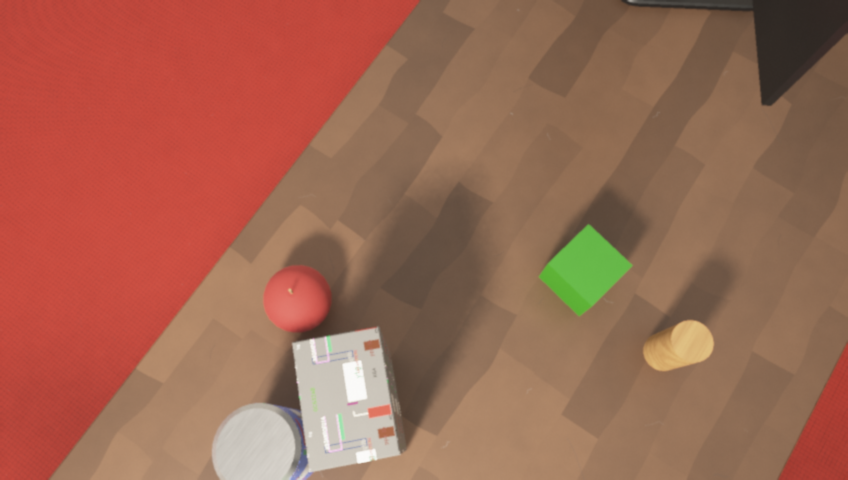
**Say the depth of the cube located at <584, 270>.**
Looks like 61.3 cm.

**Before I do anything, I need to know how wide the cube located at <584, 270> is.**
It measures about 6.6 cm.

**Can you estimate how far the cylinder located at <678, 346> is from the can located at <261, 444>?**
Estimated: 34.1 cm.

**Grasp planning: width of the cylinder located at <678, 346>?**
Something like 3.3 cm.

**Which is at a greater distance from the camera, the cylinder located at <678, 346> or the box located at <348, 399>?**
The cylinder, it's more distant.

